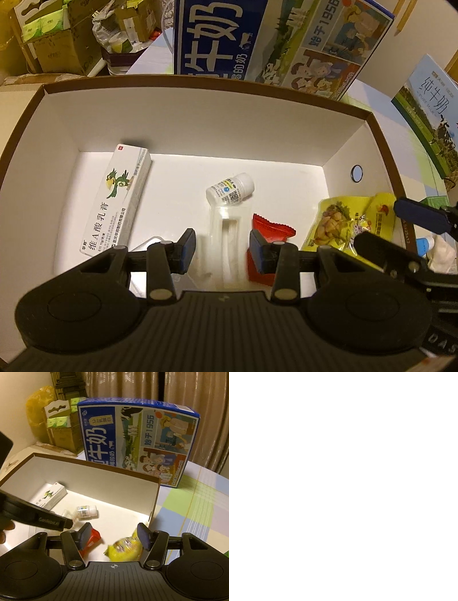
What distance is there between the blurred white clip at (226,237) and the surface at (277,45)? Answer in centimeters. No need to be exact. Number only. 23
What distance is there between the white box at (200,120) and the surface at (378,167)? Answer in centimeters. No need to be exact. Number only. 18
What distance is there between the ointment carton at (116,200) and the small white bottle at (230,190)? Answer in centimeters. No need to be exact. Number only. 12
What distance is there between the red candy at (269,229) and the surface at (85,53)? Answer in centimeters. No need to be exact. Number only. 103
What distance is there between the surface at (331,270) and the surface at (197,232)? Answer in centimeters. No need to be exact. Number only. 16
